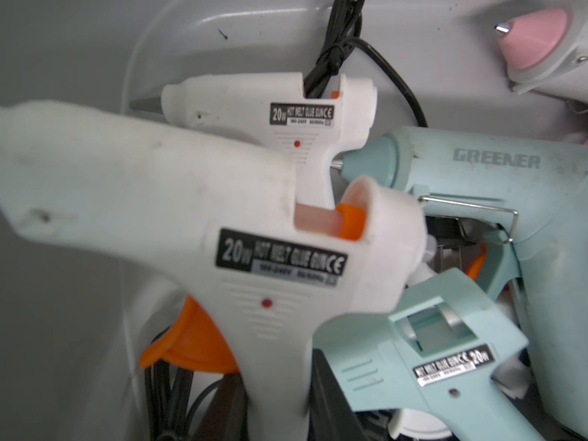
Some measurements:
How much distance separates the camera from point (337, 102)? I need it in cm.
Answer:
10.9 centimeters
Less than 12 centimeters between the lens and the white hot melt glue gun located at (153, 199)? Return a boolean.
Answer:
true
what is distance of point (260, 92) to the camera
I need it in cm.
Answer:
11.0 centimeters
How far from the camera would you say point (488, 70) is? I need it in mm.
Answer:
175 millimeters
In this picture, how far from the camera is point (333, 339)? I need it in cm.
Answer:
11.0 centimeters
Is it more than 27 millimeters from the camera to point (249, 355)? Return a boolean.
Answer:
true
